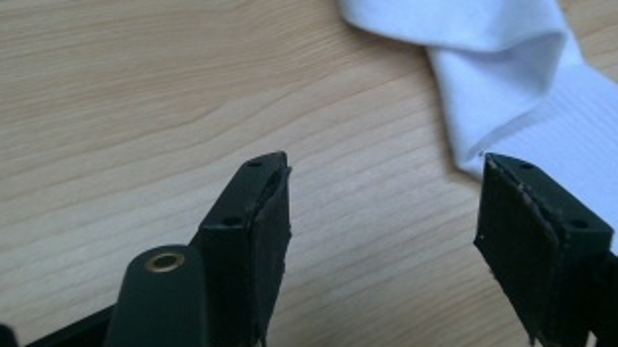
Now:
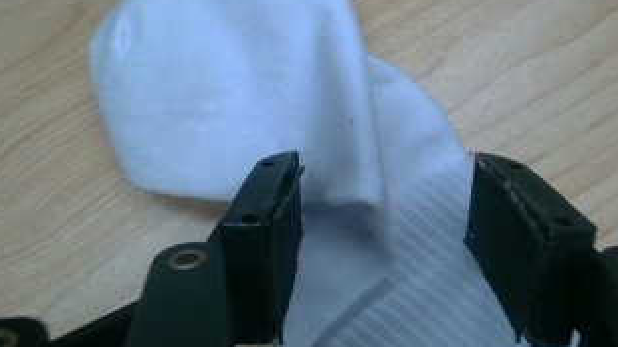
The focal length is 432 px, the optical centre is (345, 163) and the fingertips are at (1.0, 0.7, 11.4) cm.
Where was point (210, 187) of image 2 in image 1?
[417, 34]
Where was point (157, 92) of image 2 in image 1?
out of view
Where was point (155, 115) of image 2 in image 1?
out of view
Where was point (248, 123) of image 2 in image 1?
out of view
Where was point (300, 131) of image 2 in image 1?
[489, 8]
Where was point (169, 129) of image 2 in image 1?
out of view
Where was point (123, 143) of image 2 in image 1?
out of view
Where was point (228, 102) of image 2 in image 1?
out of view
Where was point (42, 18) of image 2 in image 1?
out of view
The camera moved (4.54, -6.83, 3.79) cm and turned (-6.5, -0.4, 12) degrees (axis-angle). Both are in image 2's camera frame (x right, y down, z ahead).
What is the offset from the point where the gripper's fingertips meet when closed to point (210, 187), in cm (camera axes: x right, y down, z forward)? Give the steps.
Same point in image 1: (417, 34)
Lens distortion: small
Without the rotation = (417, 34) rotated by (6.5, 0.4, -12) degrees = (388, -35)
Parallax in y = -35 - 187 = -222 px
Pixels from centre = -35 - 163 = -198 px
Depth = (focal length × move down - pixels from centre × move ahead) / parallax = (432 × (-6.83) - (-198) × 3.79) / (-222) = (-2950.56 - (-750.42)) / (-222) = -2200.14 / (-222) = 9.9 cm
Right of the camera = (x - centre x) × depth / focal length = (210 - 345) × 9.9 / 432 = -3.1 cm
Down from the camera = (y - centre y) × depth / focal length = (187 - 163) × 9.9 / 432 = 0.6 cm
From the fingertips = (right, down, depth) - fingertips = (-3.1, 0.6, 9.9) - (1.0, 0.7, 11.4) = (-4.1, -0.1, -1.5) cm
Would closing now pinch that exact spot? maybe
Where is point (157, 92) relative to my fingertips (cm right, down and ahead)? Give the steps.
Same point in image 1: out of view, so can't triangulate
Estimated depth ≈ 11.5 cm
Right of the camera = (x - centre x) × depth / focal length = (157 - 345) × 11.5 / 432 = -5.0 cm
Down from the camera = (y - centre y) × depth / focal length = (92 - 163) × 11.5 / 432 = -1.9 cm
From the fingertips = (right, down, depth) - fingertips = (-5.0, -1.9, 11.5) - (1.0, 0.7, 11.4) = (-6.0, -2.6, 0.1) cm
Would closing now pinch that exact spot? no
